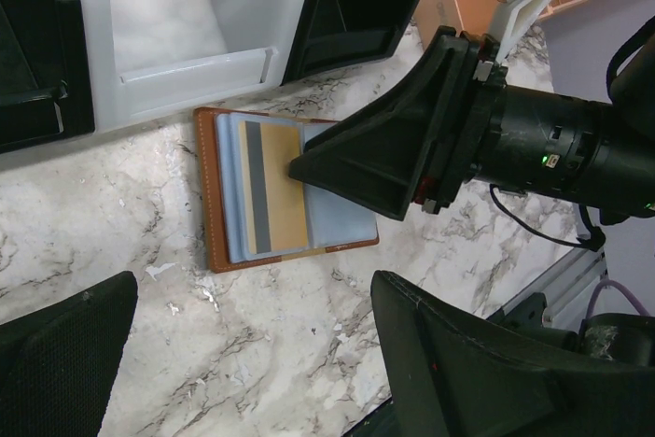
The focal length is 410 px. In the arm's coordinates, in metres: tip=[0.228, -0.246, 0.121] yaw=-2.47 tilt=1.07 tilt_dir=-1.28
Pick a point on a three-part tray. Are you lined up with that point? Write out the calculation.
Three-part tray: pixel (191, 67)
Spot straight below the gripper: (153, 272)
Offset right in the image ≈ 0.001 m
Offset up in the image ≈ 0.108 m
Image right, in the arm's axes = (cos(yaw), sin(yaw)) = (cos(-2.47), sin(-2.47)) = (-0.783, -0.622)
Image up, in the arm's axes = (-sin(yaw), cos(yaw)) = (0.622, -0.783)
Move = offset right × image right + offset up × image up = 0.001 × (-0.783, -0.622) + 0.108 × (0.622, -0.783) = (0.066, -0.085) m
Goal = tip + move = (0.228, -0.246) + (0.066, -0.085) = (0.294, -0.331) m
Distance to move = √(0.066² + (-0.085)²) = 0.108 m
Lined up (within 0.02 m)? 0.108 ≥ 0.02, so no
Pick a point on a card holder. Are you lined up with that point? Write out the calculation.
Card holder: pixel (341, 219)
Spot straight below the gripper: (153, 272)
Offset right in the image ≈ 0.142 m
Offset up in the image ≈ 0.038 m
Image right, in the arm's axes = (cos(yaw), sin(yaw)) = (cos(-2.47), sin(-2.47)) = (-0.783, -0.622)
Image up, in the arm's axes = (-sin(yaw), cos(yaw)) = (0.622, -0.783)
Move = offset right × image right + offset up × image up = 0.142 × (-0.783, -0.622) + 0.038 × (0.622, -0.783) = (-0.088, -0.118) m
Goal = tip + move = (0.228, -0.246) + (-0.088, -0.118) = (0.140, -0.364) m
Distance to move = √((-0.088)² + (-0.118)²) = 0.147 m
Lined up (within 0.02 m)? 0.147 ≥ 0.02, so no
